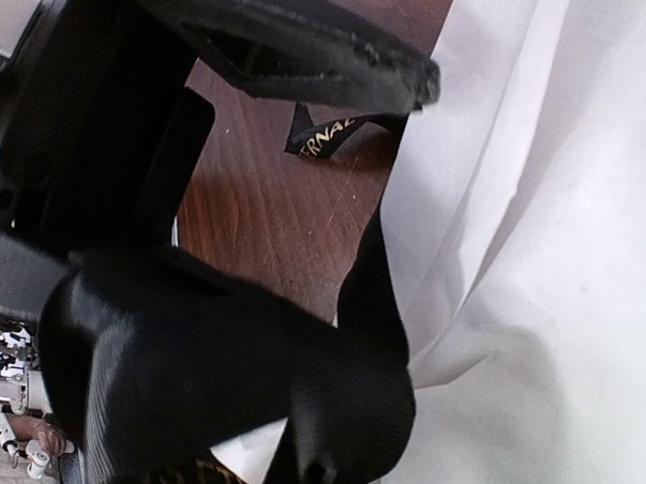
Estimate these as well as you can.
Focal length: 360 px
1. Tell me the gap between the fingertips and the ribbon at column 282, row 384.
Approximately 48 millimeters
